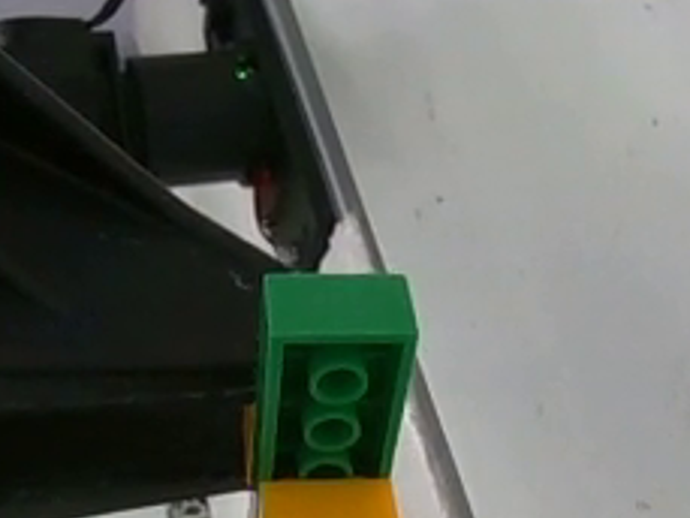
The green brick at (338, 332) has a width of 1.6 centimetres.
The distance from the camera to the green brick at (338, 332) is 12.3 centimetres.
